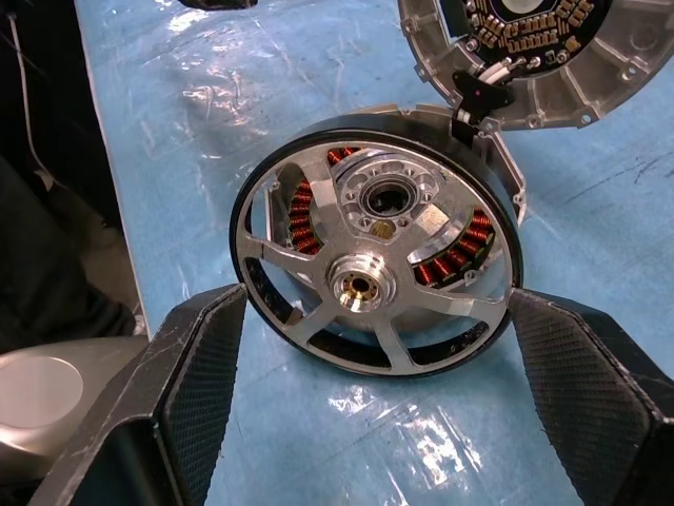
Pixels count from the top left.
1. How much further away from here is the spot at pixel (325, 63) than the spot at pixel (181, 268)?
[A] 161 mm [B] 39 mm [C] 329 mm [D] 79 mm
[D]
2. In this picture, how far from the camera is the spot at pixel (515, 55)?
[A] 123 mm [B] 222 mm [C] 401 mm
[A]
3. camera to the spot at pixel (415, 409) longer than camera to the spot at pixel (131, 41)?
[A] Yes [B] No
[B]
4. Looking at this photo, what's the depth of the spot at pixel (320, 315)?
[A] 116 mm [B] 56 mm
[A]
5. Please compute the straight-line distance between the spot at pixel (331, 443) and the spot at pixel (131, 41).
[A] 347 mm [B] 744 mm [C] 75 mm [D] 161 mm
[A]
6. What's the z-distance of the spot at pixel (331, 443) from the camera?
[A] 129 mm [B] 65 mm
[A]
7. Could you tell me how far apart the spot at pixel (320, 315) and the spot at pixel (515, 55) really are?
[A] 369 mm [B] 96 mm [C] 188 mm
[B]
